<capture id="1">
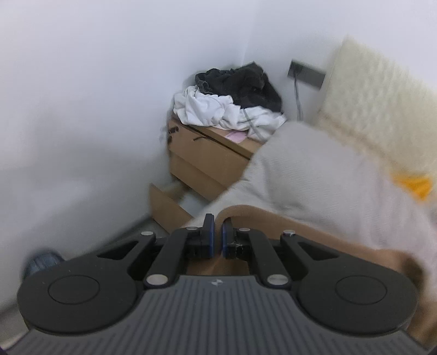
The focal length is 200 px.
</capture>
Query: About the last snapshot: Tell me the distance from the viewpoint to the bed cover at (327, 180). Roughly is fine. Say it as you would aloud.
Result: Fifty-one centimetres
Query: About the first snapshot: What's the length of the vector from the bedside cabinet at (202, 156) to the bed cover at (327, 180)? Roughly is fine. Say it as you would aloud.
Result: Forty-eight centimetres
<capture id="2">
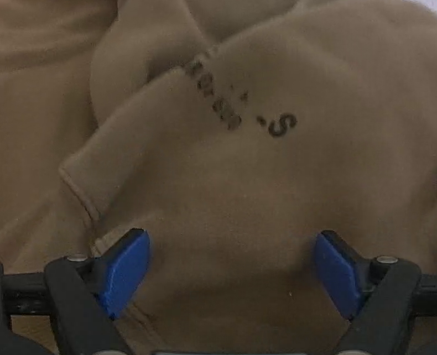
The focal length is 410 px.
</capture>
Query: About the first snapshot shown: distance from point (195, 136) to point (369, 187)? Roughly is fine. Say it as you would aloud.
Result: Sixty-four centimetres
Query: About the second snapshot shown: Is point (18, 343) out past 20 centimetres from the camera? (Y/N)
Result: N
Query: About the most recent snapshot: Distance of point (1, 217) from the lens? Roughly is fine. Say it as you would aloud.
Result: Twenty centimetres
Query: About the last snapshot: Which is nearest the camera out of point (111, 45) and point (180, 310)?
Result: Point (180, 310)
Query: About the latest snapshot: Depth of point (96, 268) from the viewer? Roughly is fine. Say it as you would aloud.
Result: Eleven centimetres
